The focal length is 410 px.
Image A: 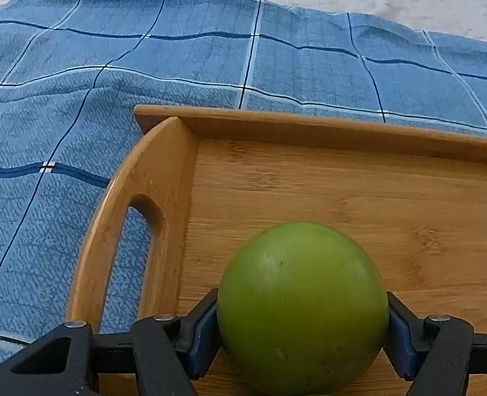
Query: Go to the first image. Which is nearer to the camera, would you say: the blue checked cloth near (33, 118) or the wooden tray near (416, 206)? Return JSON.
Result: {"value": "wooden tray"}
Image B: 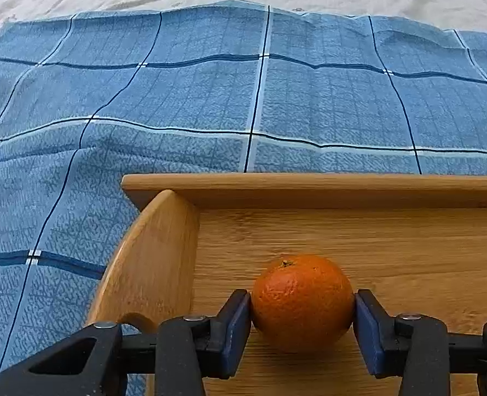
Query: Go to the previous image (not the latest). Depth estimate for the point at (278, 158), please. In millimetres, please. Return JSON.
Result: {"value_mm": 246}
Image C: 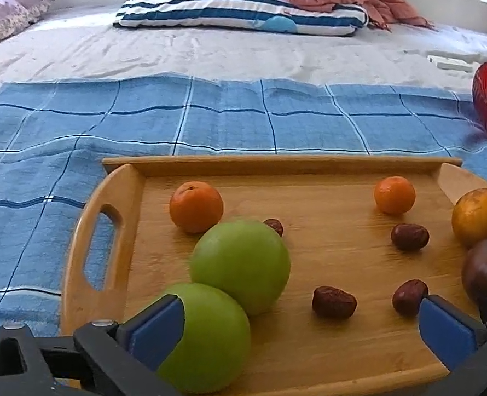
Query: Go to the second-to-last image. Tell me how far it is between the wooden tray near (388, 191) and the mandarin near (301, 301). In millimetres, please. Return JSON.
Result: {"value_mm": 101}
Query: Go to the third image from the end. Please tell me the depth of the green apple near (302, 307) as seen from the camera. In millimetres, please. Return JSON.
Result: {"value_mm": 106}
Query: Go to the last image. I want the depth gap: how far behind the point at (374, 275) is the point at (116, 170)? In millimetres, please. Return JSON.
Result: {"value_mm": 66}
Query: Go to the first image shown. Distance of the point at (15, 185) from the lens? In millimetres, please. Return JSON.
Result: {"value_mm": 220}
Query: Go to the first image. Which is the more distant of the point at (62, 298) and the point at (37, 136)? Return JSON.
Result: {"value": "point at (37, 136)"}
